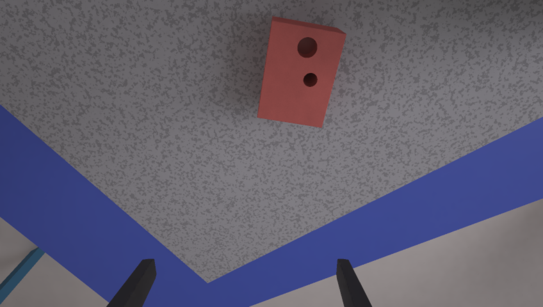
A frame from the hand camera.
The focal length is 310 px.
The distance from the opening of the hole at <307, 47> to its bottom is 0.7 inches.
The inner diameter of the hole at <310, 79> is 0.5 inches.
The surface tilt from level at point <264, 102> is 0 degrees.
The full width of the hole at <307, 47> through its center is 0.7 inches.
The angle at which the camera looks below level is 61 degrees.
